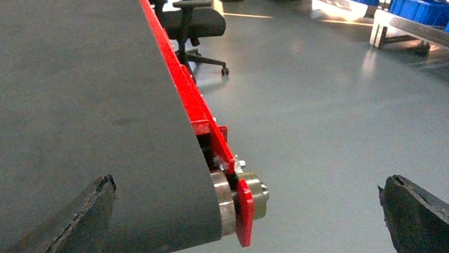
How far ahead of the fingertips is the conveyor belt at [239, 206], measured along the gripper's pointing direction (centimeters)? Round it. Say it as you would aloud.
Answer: Twenty-three centimetres.
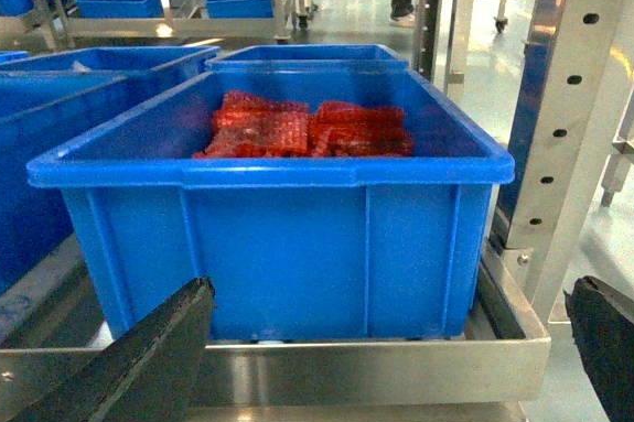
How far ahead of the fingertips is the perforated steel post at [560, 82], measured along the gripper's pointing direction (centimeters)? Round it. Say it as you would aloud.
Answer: Thirty centimetres.
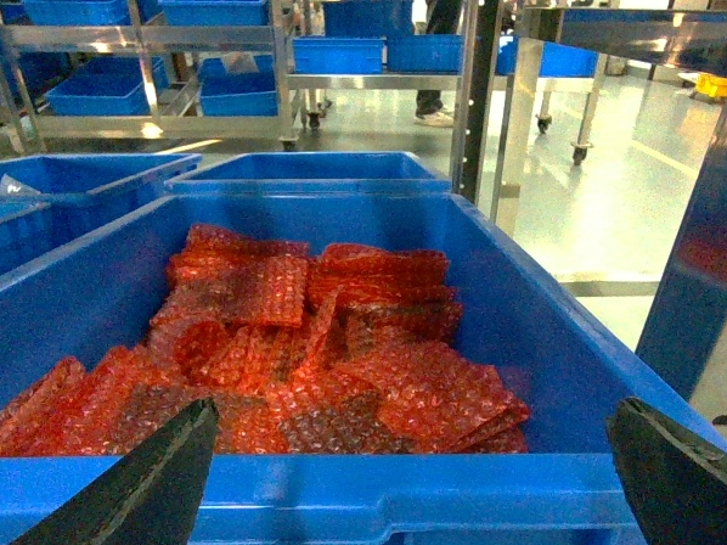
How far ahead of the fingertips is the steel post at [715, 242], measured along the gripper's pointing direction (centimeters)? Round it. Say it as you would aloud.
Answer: Fifteen centimetres.
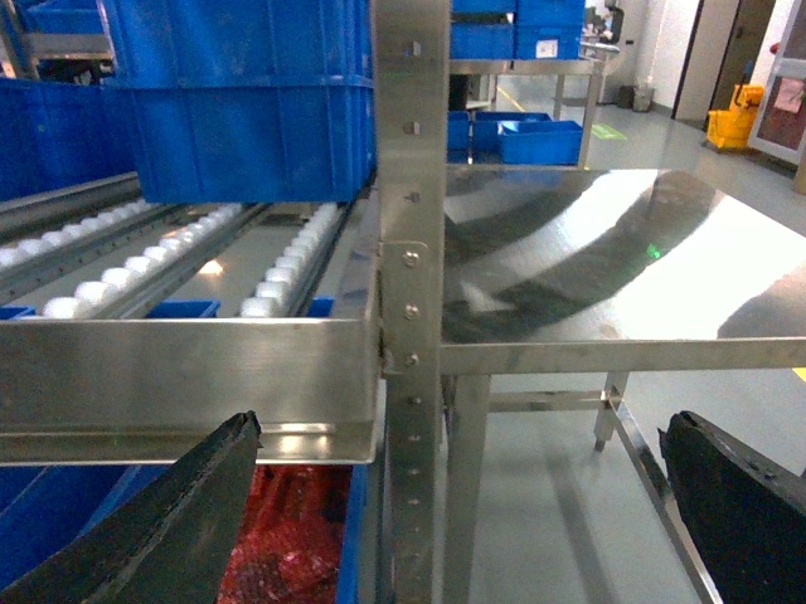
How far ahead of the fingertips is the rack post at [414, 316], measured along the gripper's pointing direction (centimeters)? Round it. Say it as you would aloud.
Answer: Twenty-eight centimetres.
